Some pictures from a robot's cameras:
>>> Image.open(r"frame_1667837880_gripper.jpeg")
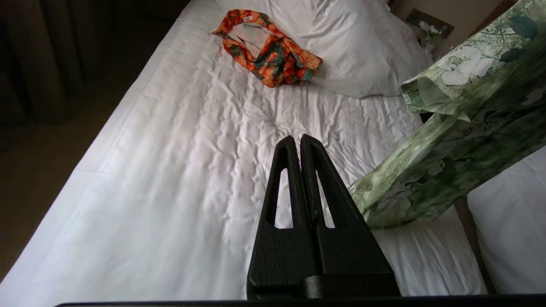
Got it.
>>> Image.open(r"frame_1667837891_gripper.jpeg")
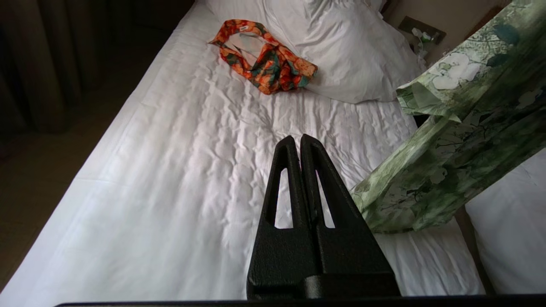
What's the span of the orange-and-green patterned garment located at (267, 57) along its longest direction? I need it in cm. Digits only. 43.0
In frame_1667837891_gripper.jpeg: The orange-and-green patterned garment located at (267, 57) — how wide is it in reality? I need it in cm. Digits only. 20.3
